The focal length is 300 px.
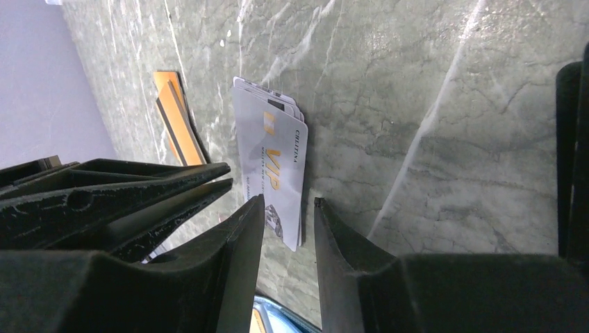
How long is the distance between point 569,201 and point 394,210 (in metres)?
0.055

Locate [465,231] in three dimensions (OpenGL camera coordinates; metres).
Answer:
(0.054, -0.022, -0.098)

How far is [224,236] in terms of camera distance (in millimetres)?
92

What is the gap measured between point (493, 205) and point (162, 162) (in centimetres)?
36.0

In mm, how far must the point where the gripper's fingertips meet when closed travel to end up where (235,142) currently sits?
73

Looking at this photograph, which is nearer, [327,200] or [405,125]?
[405,125]

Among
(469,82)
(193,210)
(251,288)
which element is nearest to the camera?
(469,82)

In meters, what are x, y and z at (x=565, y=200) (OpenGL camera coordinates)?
(0.066, -0.009, -0.074)

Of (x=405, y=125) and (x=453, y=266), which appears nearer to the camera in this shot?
(x=453, y=266)

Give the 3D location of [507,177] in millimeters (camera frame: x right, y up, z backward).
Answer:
(58, -4, -83)

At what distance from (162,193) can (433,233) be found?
0.399 ft

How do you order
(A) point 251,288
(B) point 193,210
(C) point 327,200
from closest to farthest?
(A) point 251,288
(C) point 327,200
(B) point 193,210

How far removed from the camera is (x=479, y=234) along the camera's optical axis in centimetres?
9.5

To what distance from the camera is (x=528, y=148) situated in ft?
0.253

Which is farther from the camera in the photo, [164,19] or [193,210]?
[164,19]

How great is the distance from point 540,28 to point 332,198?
3.87 inches

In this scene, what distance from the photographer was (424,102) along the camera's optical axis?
94mm

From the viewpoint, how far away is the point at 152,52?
0.262 m

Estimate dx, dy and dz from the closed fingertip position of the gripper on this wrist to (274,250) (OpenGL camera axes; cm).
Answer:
(-1.2, -4.2, -6.4)

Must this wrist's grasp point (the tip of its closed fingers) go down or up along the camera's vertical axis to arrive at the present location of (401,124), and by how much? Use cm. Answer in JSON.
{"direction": "up", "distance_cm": 3.3}

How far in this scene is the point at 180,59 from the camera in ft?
0.730

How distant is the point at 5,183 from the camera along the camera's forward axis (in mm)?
140

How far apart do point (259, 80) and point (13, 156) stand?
0.678m

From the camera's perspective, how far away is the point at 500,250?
92mm

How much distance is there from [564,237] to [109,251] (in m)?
0.161

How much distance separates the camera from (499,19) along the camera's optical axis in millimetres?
72

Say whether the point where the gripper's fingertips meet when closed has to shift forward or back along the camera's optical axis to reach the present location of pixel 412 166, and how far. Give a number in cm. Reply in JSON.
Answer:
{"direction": "back", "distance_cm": 4.4}
